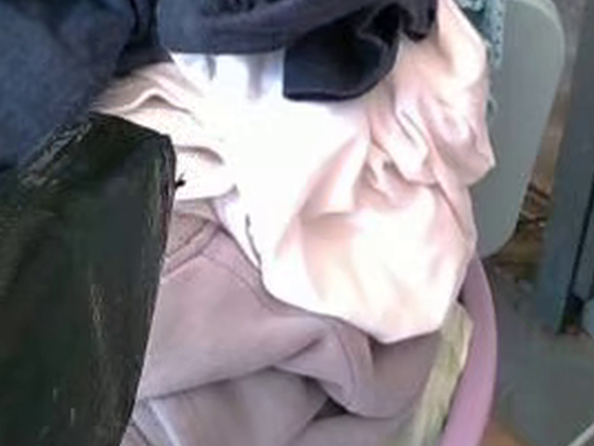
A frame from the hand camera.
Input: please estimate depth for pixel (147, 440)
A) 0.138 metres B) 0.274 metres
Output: B
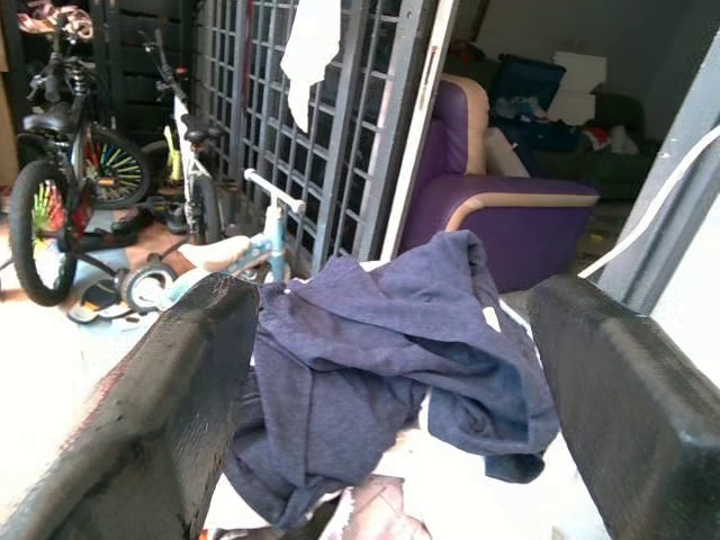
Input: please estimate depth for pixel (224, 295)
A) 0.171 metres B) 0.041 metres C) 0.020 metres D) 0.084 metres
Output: D
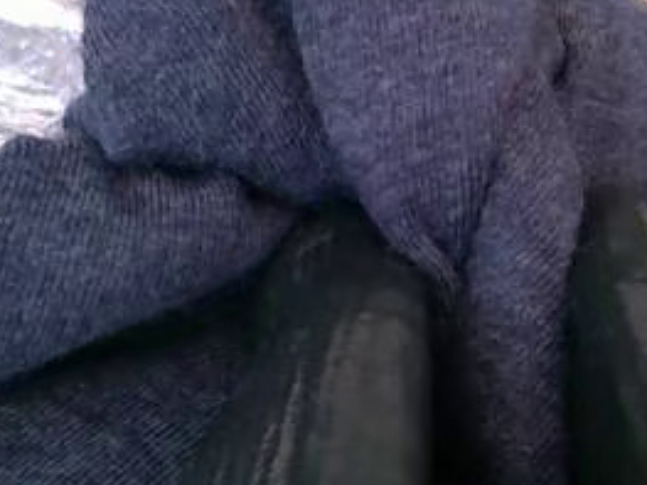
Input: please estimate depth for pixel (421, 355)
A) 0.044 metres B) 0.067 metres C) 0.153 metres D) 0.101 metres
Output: B
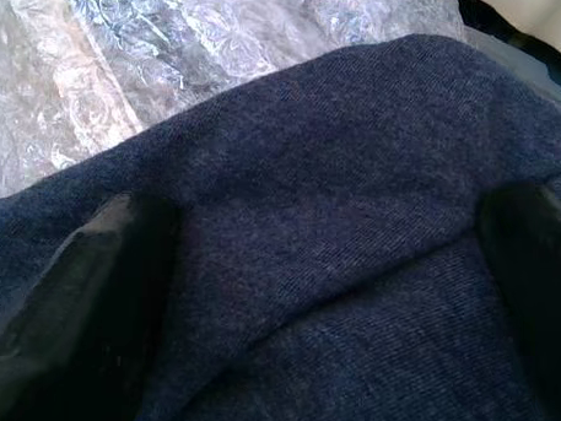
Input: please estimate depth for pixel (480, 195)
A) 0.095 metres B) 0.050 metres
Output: A
